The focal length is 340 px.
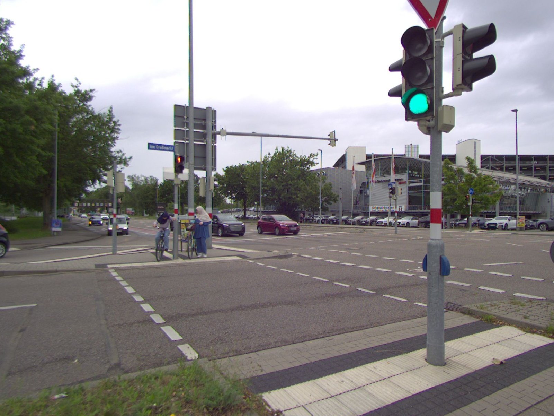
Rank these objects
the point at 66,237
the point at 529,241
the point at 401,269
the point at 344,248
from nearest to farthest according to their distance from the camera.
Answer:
the point at 401,269
the point at 344,248
the point at 529,241
the point at 66,237

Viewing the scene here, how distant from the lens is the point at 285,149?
194ft

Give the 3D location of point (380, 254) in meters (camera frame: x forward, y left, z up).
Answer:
(11.43, -3.52, -1.52)

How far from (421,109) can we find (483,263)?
26.4 feet

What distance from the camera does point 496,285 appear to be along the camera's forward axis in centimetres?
681

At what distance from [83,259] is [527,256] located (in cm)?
1379

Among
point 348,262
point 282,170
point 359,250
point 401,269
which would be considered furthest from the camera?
point 282,170

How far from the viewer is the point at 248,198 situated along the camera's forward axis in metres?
67.1

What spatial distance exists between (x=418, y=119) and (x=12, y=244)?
1568 cm

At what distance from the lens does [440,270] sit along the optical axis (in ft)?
28.0

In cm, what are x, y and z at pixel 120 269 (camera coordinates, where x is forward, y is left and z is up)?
(849, 382, -145)

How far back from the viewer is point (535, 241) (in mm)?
15392

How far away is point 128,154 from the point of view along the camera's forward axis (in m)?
33.8

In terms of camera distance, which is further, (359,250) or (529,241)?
(529,241)

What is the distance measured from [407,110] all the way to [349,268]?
6.28 m

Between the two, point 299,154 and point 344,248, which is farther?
point 299,154

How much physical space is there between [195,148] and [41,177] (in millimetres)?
25343

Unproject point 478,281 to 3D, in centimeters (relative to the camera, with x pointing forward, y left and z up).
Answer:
(727, -441, -154)

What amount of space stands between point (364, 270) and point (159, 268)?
204 inches

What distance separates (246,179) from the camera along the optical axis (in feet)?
190

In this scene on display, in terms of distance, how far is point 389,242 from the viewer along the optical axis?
15.6 m

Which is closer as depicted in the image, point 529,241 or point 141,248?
point 141,248

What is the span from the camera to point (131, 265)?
29.3 feet
